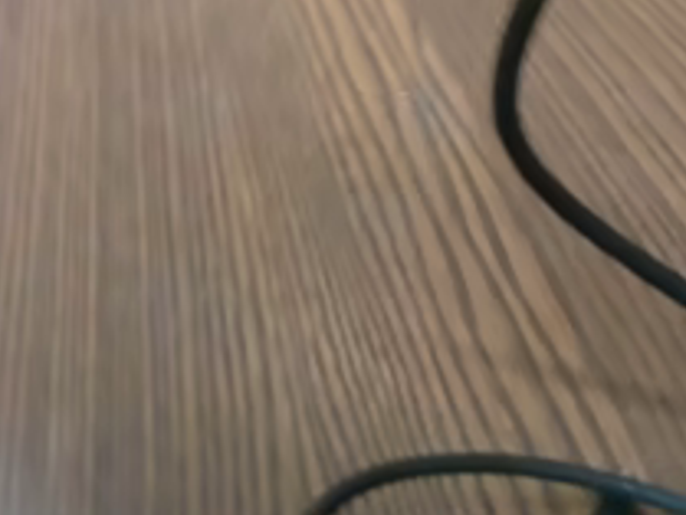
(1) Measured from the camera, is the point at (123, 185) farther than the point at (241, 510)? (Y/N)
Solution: Y
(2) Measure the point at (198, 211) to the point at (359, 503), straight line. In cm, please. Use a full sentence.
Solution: A straight line from the point at (198, 211) to the point at (359, 503) would be 11.7 cm long.
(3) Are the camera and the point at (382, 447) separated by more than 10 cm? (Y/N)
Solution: Y
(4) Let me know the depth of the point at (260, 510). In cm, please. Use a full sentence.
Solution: The camera is separated from the point at (260, 510) by 23.5 cm.
